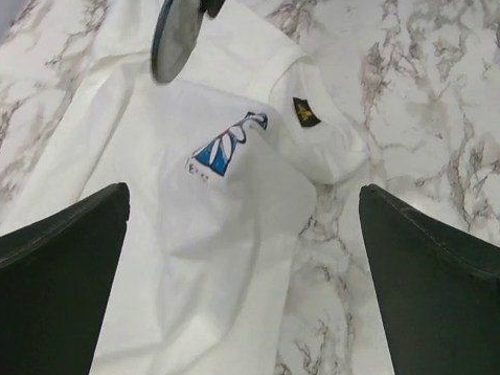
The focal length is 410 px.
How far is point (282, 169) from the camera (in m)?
0.355
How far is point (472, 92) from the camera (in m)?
0.526
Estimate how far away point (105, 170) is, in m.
0.479
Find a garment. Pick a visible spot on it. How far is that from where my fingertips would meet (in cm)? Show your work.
Where the fingertips would meet: at (242, 195), depth ≈ 14.9 cm
Garment: at (213, 153), depth ≈ 33.9 cm
Ahead = object depth - fingertip depth = 33.9 - 14.9 = 19.0 cm
Right of the fingertips ≈ -3.2 cm
Down from the fingertips ≈ -1.0 cm
Straight-line distance = √(ahead² + right² + down²) = √(19.0² + (-3.2)² + (-1.0)²) = 19.3 cm
